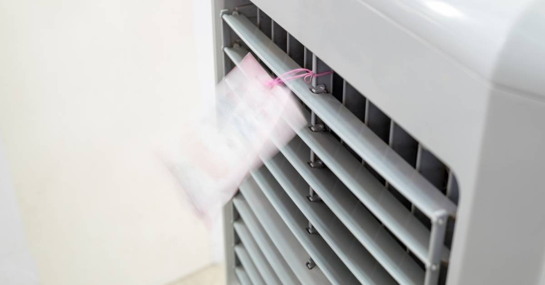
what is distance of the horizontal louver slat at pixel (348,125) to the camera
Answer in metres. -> 0.736
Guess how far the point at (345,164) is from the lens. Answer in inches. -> 30.1
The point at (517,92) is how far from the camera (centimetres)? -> 58.1
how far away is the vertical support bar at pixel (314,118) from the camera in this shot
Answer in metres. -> 0.803
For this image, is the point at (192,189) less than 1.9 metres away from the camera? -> Yes
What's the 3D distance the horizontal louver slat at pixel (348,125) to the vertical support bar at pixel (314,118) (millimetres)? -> 71
